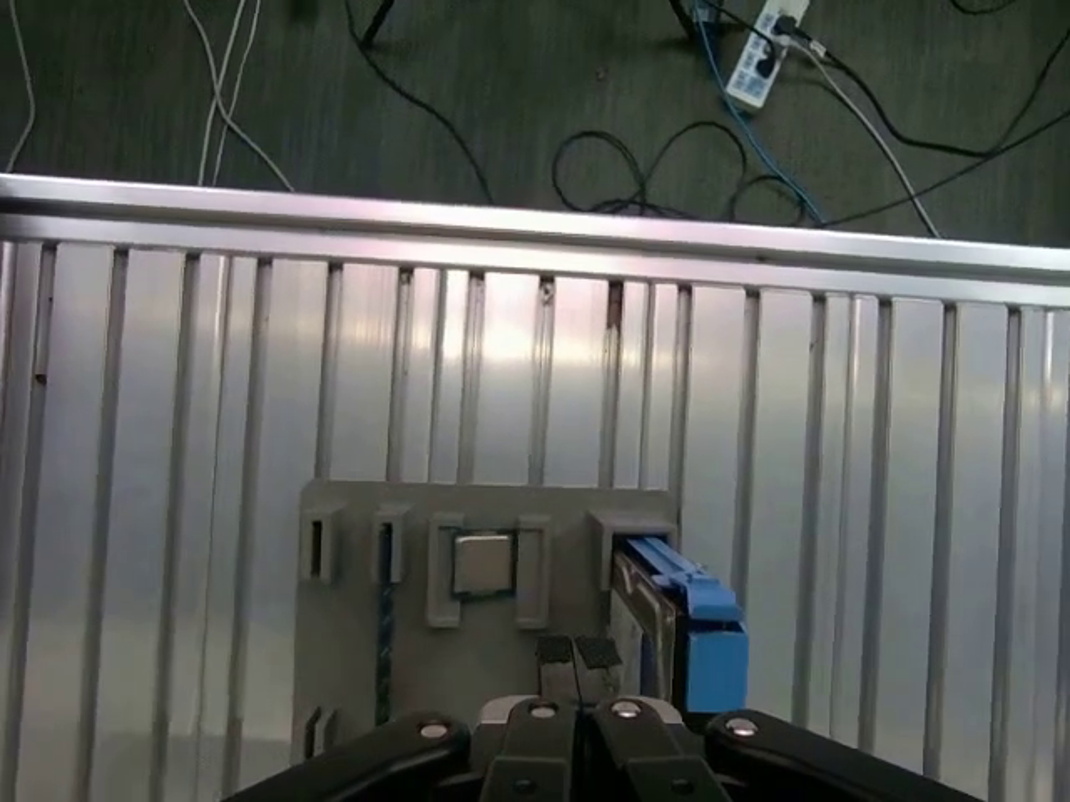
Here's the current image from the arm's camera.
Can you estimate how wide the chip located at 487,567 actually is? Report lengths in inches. Approximately 1.3 inches.
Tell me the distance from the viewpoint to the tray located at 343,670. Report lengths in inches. It's roughly 14.2 inches from the lens.
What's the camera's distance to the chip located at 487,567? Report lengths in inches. 14.0 inches, roughly.
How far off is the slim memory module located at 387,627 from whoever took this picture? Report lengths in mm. The camera is 350 millimeters from the slim memory module located at 387,627.
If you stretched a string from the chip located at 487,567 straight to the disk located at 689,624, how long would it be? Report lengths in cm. Close to 15.7 centimeters.
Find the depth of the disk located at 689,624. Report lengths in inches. About 8.6 inches.
